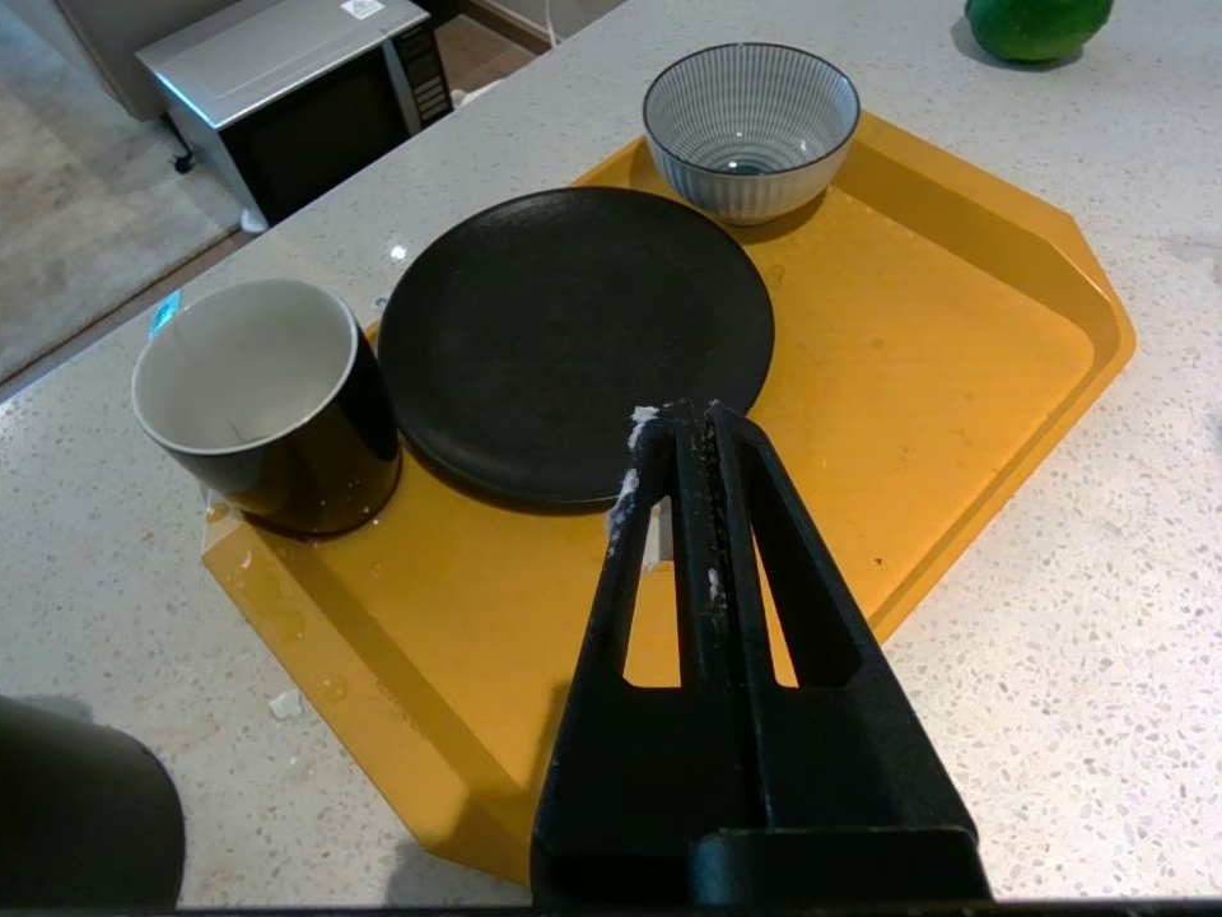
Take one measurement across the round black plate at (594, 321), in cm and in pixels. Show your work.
True size ≈ 20.8 cm
Edge pixels: (410, 447), (725, 233)
Apparent size = sqrt((725 - 410)^2 + (447 - 233)^2) = 381 px
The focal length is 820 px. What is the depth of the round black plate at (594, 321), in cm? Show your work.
Depth = focal length * true size / apparent size = 820 * 20.8 / 381 = 44.8 cm
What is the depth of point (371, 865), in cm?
32.0
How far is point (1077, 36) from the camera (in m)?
0.519
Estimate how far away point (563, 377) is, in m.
0.421
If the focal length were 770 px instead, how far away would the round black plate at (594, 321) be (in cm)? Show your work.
Depth = focal length * true size / apparent size = 770 * 20.8 / 381 = 42.0 cm
